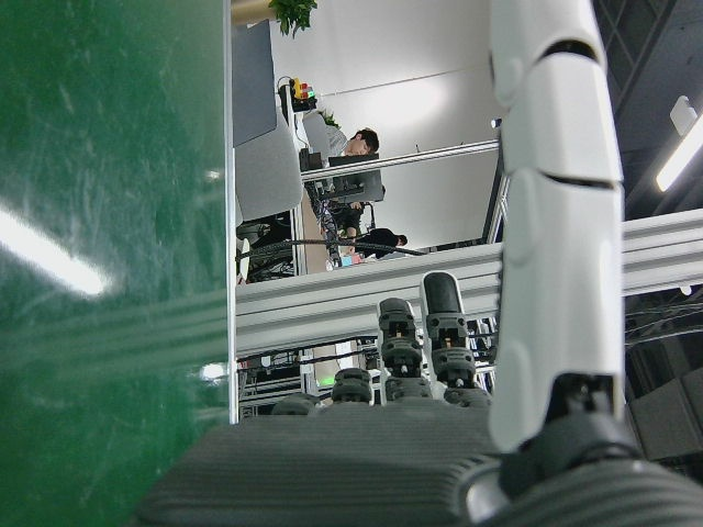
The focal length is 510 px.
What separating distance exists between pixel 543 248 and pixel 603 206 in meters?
0.010

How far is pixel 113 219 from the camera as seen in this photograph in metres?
0.190

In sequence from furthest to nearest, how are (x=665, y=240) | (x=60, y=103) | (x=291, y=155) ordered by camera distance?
(x=291, y=155) > (x=665, y=240) > (x=60, y=103)

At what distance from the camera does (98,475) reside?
154mm

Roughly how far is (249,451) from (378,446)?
0.87 inches

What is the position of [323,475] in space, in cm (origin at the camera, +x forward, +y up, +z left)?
(7.9, -3.2, 0.5)

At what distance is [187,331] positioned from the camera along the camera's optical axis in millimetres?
247

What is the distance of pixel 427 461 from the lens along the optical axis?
81mm

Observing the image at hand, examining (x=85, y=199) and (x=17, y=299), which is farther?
(x=85, y=199)

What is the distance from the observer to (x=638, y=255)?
443 mm

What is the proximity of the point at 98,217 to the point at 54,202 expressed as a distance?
2.6 cm

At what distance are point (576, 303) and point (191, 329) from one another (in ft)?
0.709

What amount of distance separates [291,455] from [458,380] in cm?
13.8

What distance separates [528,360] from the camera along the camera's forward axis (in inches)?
2.74

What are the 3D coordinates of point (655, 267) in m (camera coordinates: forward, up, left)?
(0.440, 0.000, -0.262)

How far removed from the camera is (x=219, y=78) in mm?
393

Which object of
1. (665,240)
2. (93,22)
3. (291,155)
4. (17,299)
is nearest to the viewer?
(17,299)

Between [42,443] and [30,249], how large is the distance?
51 mm

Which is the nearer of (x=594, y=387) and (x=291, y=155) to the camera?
(x=594, y=387)

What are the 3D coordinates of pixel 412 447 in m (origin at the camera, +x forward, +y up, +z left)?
(0.086, -0.030, -0.010)

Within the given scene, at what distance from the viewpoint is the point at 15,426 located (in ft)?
0.395

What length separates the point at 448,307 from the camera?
0.237 m

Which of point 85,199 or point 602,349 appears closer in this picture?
point 602,349
